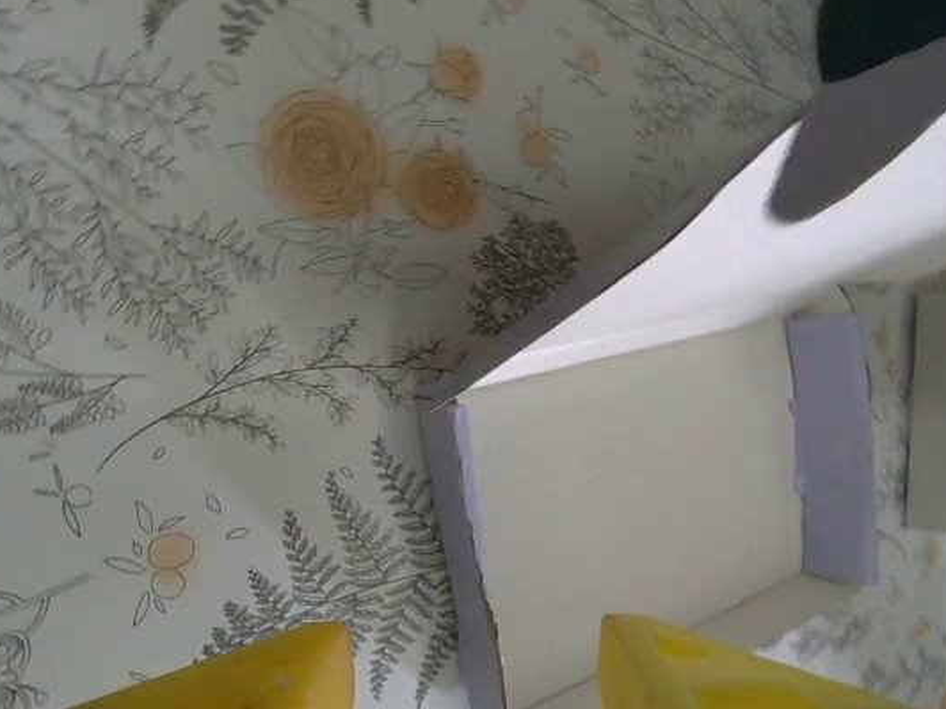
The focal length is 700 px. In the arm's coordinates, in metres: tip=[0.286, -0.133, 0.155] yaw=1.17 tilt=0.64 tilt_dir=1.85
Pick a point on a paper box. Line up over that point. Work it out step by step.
Paper box: at (685, 482)
Where the gripper would land: (249, 488)
Error right in the picture ~ 0.186 m
Error up in the picture ~ -0.018 m
Picture right, in the arm's axes = (cos(yaw), sin(yaw)) = (cos(1.17), sin(1.17)) = (0.390, 0.921)
Picture up, in the arm's axes = (-sin(yaw), cos(yaw)) = (-0.921, 0.390)
Move = error right * picture right + error up * picture up = 0.186 * (0.390, 0.921) + (-0.018) * (-0.921, 0.390) = (0.089, 0.164) m
Goal = tip + move = (0.286, -0.133) + (0.089, 0.164) = (0.375, 0.031) m
Distance to move = sqrt(0.089**2 + 0.164**2) = 0.187 m
Lined up to begin with (within 0.02 m)? 0.187 >= 0.02, so no
